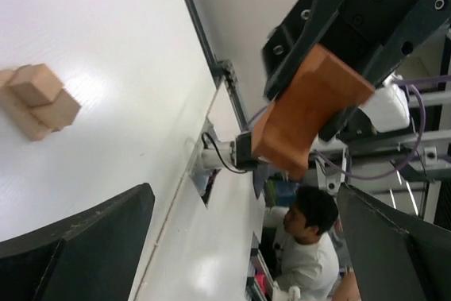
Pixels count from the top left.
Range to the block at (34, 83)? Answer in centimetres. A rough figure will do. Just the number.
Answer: 30
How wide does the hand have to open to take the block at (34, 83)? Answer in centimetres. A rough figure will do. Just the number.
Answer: 5
